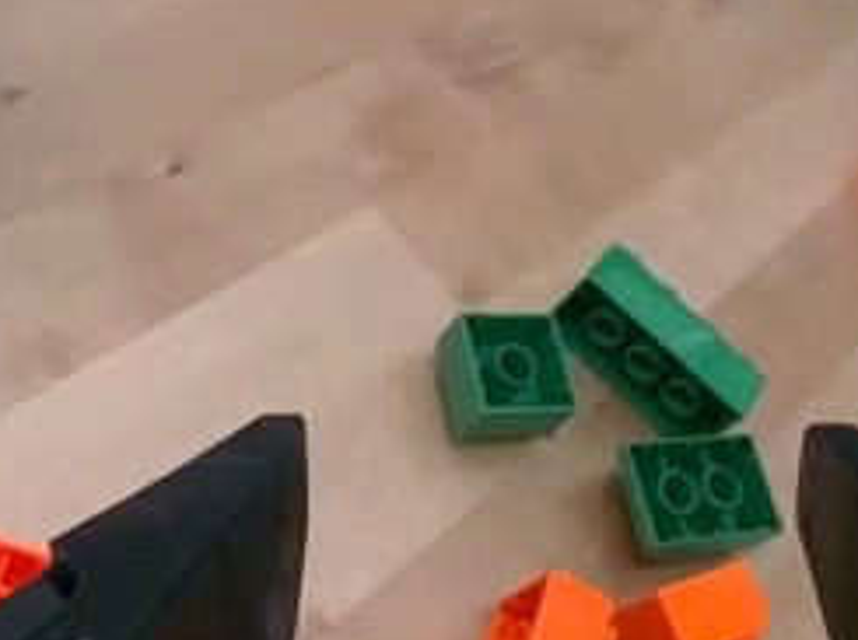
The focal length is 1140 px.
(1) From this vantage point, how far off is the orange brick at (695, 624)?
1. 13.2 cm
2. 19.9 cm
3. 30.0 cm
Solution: 3.
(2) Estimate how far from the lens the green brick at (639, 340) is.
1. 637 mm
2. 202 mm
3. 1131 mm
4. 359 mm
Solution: 4.
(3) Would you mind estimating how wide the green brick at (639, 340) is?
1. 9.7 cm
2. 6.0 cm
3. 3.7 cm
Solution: 3.
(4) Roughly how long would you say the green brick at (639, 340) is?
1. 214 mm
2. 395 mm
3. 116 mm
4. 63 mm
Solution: 4.
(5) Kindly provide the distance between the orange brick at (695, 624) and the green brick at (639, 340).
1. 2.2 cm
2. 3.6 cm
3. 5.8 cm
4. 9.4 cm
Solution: 4.
